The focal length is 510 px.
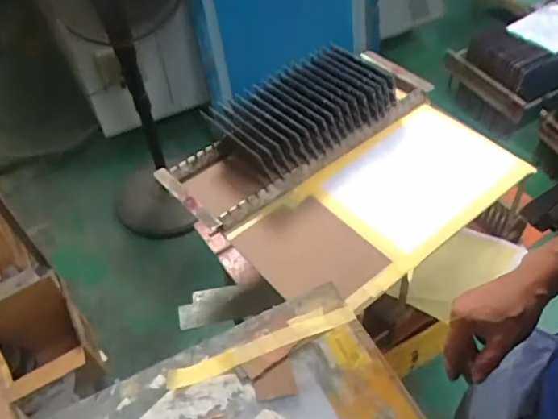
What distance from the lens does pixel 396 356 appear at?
115.7 centimetres

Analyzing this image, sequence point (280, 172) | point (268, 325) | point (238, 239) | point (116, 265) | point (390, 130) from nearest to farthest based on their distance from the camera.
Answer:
1. point (268, 325)
2. point (238, 239)
3. point (280, 172)
4. point (390, 130)
5. point (116, 265)

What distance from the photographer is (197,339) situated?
4.790 ft

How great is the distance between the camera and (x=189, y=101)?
2.174m

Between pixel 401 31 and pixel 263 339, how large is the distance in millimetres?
2422

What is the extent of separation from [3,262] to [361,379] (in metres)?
1.332

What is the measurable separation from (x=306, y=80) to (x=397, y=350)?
2.094 ft

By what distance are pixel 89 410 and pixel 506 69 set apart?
2.222 meters

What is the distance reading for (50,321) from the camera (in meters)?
1.234

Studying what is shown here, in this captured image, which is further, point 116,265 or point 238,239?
point 116,265

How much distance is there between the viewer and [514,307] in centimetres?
51.4

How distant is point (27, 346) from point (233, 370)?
89.4 cm

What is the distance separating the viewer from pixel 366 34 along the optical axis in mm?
2317

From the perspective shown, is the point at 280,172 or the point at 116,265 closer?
the point at 280,172

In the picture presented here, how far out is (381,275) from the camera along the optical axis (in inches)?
29.41

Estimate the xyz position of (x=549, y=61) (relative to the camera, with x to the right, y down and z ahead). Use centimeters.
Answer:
(109.5, -59.9, 204.9)

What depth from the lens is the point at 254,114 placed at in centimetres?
83.3

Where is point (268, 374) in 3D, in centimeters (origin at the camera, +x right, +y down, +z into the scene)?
(-1.1, 18.2, 55.8)

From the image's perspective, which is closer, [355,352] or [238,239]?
[355,352]

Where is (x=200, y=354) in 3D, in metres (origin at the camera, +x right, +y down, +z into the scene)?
(-0.089, 0.164, 0.574)

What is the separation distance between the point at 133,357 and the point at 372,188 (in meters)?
0.857

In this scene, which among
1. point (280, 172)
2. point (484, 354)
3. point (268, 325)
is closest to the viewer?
point (484, 354)

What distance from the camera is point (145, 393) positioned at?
0.552m
